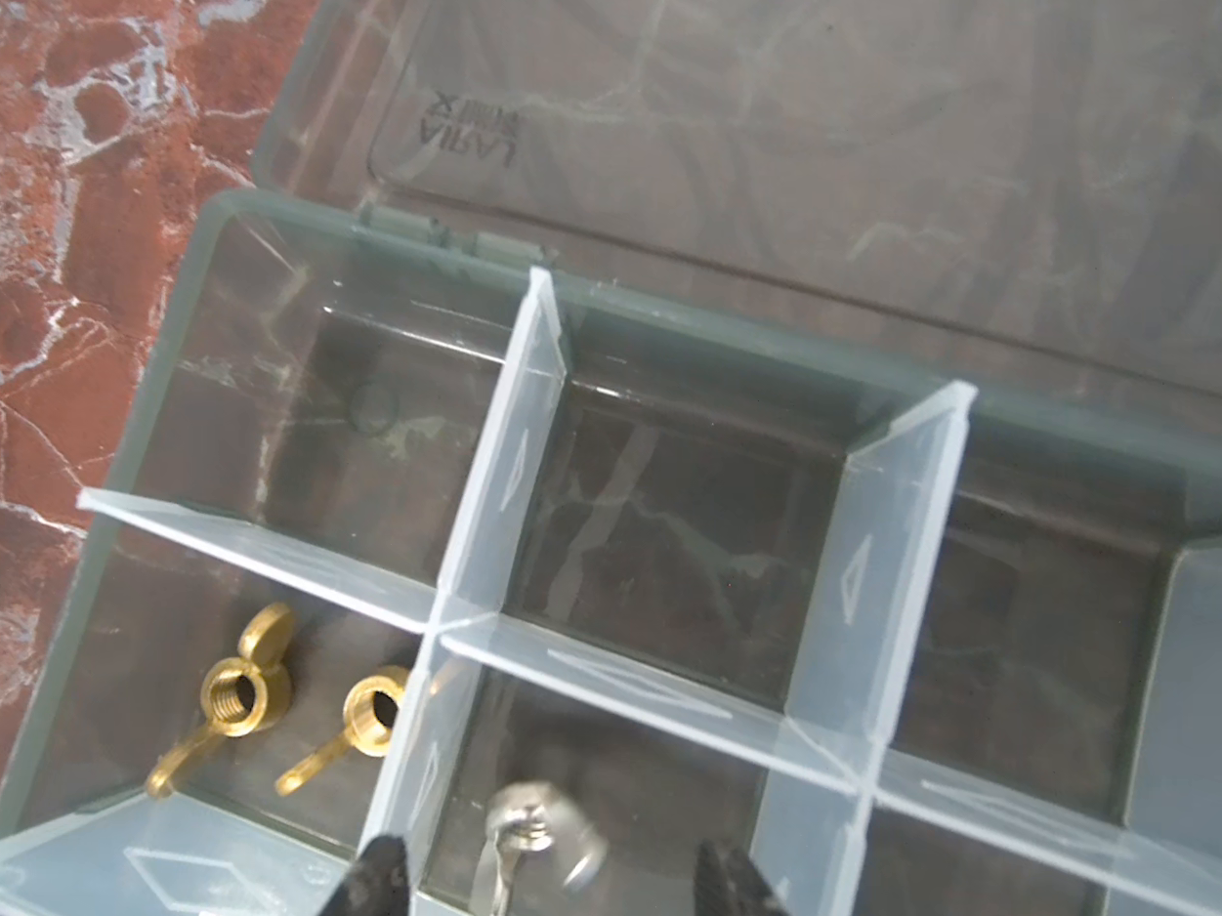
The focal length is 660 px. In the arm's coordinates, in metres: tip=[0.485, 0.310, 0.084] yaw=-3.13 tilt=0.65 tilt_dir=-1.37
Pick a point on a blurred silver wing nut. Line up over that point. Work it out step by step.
Blurred silver wing nut: pixel (534, 839)
Spot straight below the gripper: (574, 763)
Error right in the image ≈ -0.009 m
Error up in the image ≈ -0.017 m
Image right, in the arm's axes = (cos(yaw), sin(yaw)) = (cos(-3.13), sin(-3.13)) = (-1.000, -0.012)
Image up, in the arm's axes = (-sin(yaw), cos(yaw)) = (0.012, -1.000)
Move = error right × image right + error up × image up = -0.009 × (-1.000, -0.012) + (-0.017) × (0.012, -1.000) = (0.009, 0.017) m
Goal = tip + move = (0.485, 0.310) + (0.009, 0.017) = (0.494, 0.327) m
Distance to move = √(0.009² + 0.017²) = 0.019 m
Already lined up (within 0.02 m)? 0.019 < 0.02, so yes
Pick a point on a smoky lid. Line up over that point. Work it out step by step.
Smoky lid: pixel (949, 104)
Spot straight below the gripper: (574, 763)
Error right in the image ≈ 0.099 m
Error up in the image ≈ 0.154 m
Image right, in the arm's axes = (cos(yaw), sin(yaw)) = (cos(-3.13), sin(-3.13)) = (-1.000, -0.012)
Image up, in the arm's axes = (-sin(yaw), cos(yaw)) = (0.012, -1.000)
Move = error right × image right + error up × image up = 0.099 × (-1.000, -0.012) + 0.154 × (0.012, -1.000) = (-0.097, -0.155) m
Goal = tip + move = (0.485, 0.310) + (-0.097, -0.155) = (0.388, 0.155) m
Distance to move = √((-0.097)² + (-0.155)²) = 0.183 m
Already lined up (within 0.02 m)? 0.183 ≥ 0.02, so no
